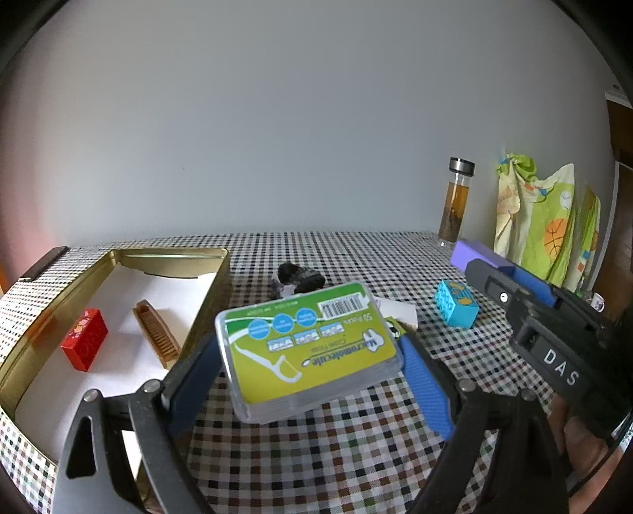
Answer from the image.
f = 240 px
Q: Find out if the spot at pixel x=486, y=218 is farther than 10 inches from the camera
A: Yes.
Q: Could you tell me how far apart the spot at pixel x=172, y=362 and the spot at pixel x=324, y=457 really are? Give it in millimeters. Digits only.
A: 141
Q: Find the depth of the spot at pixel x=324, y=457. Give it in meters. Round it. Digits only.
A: 0.12
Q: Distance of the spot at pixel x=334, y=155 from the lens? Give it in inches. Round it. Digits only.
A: 18
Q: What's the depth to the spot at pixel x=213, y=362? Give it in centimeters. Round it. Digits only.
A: 9
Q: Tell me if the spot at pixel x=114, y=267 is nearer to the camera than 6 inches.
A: No.
